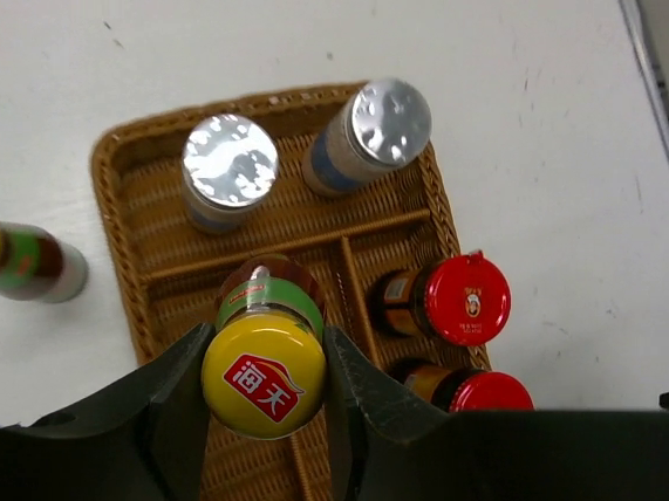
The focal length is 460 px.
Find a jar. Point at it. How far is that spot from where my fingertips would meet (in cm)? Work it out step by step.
Where the fingertips would meet: at (268, 337), depth ≈ 14.9 cm
Jar: at (381, 129), depth ≈ 30.4 cm
Forward = object depth − fingertip depth = 30.4 − 14.9 = 15.5 cm
Right of the fingertips ≈ 6.9 cm
Down from the fingertips ≈ -12.0 cm
Distance = √(forward² + right² + down²) = √(15.5² + 6.9² + (-12.0)²) = 20.8 cm
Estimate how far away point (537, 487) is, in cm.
3.0
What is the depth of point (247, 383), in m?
0.12
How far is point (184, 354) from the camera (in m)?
0.12
